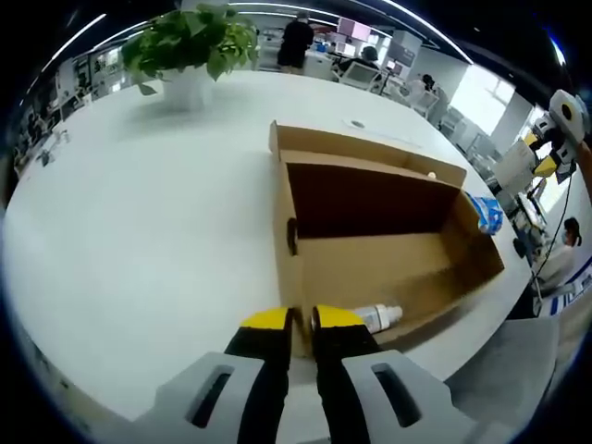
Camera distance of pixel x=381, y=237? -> Roughly 26 centimeters.
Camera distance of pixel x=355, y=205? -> Roughly 23 centimeters.
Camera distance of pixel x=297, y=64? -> Roughly 202 centimeters.
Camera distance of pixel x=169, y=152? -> Roughly 28 centimeters.
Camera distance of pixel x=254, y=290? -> Roughly 18 centimeters.
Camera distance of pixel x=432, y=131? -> Roughly 76 centimeters.
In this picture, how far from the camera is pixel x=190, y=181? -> Roughly 25 centimeters.
